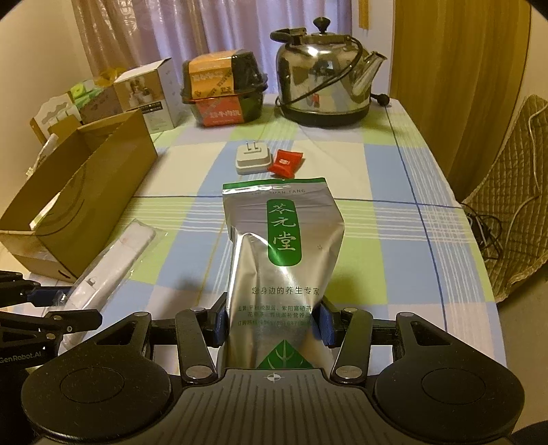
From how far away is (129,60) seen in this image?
1.24 meters

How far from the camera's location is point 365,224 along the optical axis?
341 mm

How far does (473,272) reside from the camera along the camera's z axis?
266mm

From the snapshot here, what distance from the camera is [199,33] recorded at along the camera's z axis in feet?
3.53

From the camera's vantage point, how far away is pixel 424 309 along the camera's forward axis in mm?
251

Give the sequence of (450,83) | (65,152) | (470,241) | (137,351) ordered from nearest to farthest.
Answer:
(137,351) < (470,241) < (65,152) < (450,83)

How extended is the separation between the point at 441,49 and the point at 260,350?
0.82m

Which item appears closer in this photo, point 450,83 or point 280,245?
point 280,245

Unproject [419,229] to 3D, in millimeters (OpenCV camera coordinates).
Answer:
(209, -12, 324)

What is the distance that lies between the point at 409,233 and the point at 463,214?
0.12m

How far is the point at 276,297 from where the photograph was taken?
0.371 feet

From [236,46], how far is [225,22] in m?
0.18

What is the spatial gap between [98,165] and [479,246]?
1.00m

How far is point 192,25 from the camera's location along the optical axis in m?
1.04

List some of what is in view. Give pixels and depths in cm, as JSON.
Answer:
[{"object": "green label", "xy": [282, 246], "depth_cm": 12.1}, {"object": "bagged remote", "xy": [113, 253], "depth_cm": 20.8}, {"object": "white carton", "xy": [150, 92], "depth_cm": 50.4}, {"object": "black-and-orange food box", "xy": [223, 91], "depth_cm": 47.4}, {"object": "steel kettle", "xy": [325, 81], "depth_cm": 43.0}]

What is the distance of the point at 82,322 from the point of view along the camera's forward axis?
15.2 cm

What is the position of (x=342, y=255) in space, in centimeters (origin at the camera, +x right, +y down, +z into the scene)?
(8.7, 2.2, 31.4)

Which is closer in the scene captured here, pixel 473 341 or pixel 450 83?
pixel 473 341
